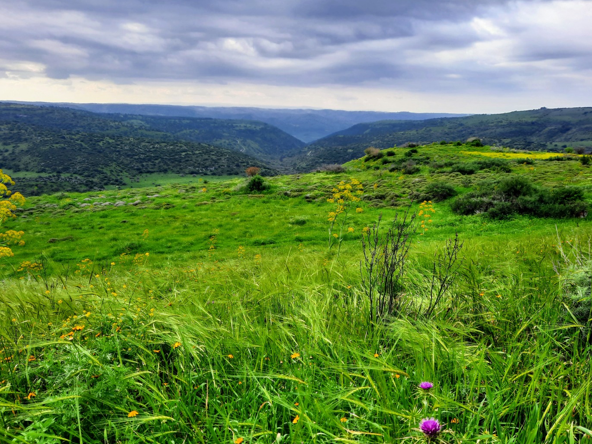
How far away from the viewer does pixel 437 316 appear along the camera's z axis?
3265mm

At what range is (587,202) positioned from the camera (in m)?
16.1

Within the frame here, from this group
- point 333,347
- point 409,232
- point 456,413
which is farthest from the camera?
point 409,232

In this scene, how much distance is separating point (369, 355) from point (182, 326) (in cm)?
158

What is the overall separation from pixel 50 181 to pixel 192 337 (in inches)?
3413

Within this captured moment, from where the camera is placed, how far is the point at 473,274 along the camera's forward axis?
4.11 meters

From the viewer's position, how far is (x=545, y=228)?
1312 centimetres

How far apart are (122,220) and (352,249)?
18.2 metres

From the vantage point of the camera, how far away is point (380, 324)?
116 inches

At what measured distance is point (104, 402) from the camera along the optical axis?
189 cm

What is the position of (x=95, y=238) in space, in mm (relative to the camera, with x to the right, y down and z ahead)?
(-11869, 1000, 19498)

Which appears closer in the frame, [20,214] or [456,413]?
[456,413]

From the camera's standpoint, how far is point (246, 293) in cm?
422

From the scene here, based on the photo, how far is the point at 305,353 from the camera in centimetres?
237

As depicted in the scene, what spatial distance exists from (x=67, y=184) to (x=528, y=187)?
78.3 metres

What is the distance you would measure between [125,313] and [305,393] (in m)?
2.08

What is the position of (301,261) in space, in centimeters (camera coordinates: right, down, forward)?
(11, 82, 671)

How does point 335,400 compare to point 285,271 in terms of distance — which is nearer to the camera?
point 335,400

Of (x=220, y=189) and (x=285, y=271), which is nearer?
(x=285, y=271)

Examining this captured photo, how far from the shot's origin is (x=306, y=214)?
71.0ft

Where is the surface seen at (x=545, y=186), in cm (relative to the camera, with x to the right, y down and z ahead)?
(1477, -205, 1947)

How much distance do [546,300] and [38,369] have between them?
167 inches

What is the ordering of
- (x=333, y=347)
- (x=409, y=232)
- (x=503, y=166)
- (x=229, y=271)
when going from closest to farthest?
(x=333, y=347), (x=409, y=232), (x=229, y=271), (x=503, y=166)
